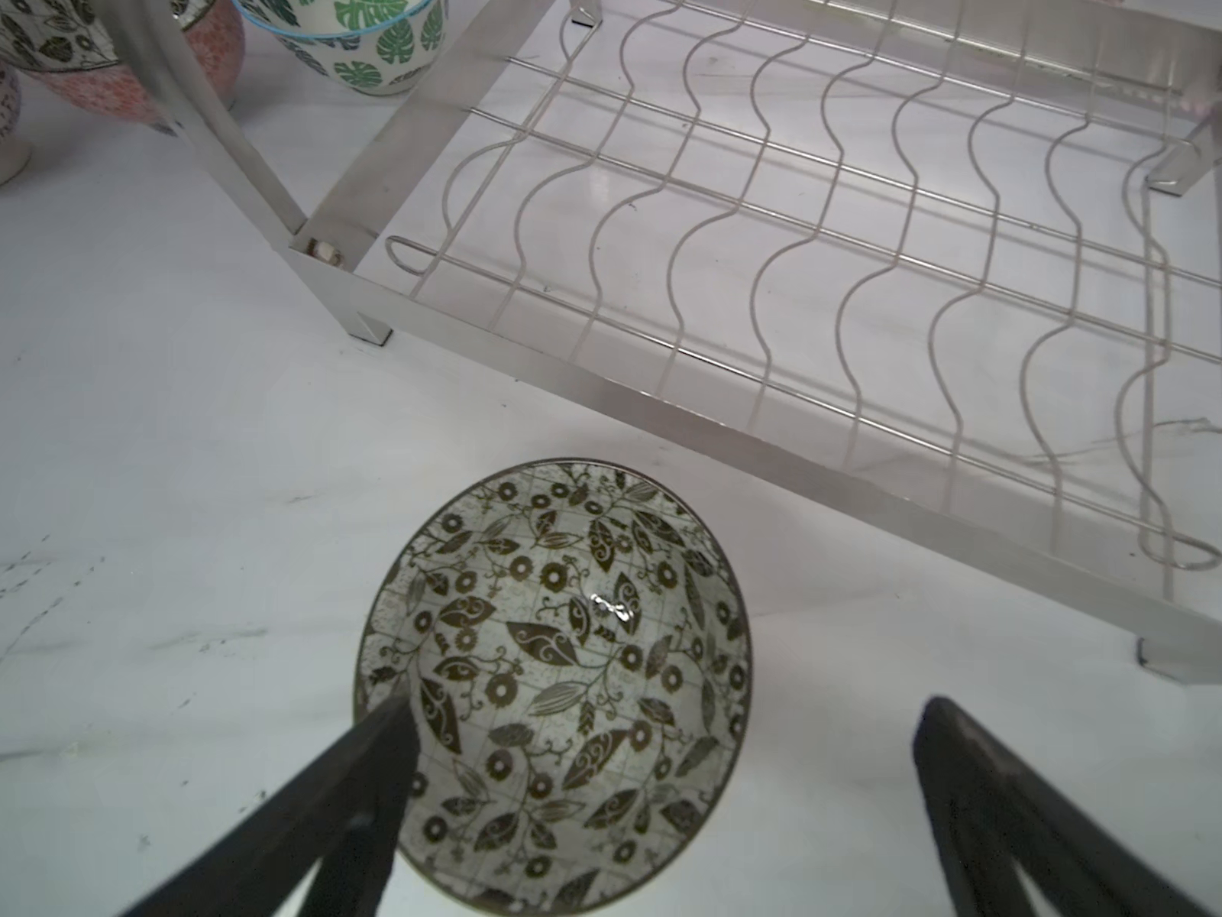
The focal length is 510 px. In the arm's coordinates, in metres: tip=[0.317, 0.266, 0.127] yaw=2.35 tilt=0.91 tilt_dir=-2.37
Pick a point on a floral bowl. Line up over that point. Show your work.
Floral bowl: at (567, 651)
Spot straight below the gripper: (662, 718)
Gap right in the image ≈ -0.038 m
Gap up in the image ≈ 0.022 m
Image right, in the arm's axes = (cos(yaw), sin(yaw)) = (cos(2.35), sin(2.35)) = (-0.703, 0.711)
Image up, in the arm's axes = (-sin(yaw), cos(yaw)) = (-0.711, -0.703)
Move = gap right × image right + gap up × image up = -0.038 × (-0.703, 0.711) + 0.022 × (-0.711, -0.703) = (0.011, -0.042) m
Goal = tip + move = (0.317, 0.266) + (0.011, -0.042) = (0.328, 0.224) m
Distance to move = √(0.011² + (-0.042)²) = 0.043 m
Lined up already (within 0.02 m)? 0.043 ≥ 0.02, so no
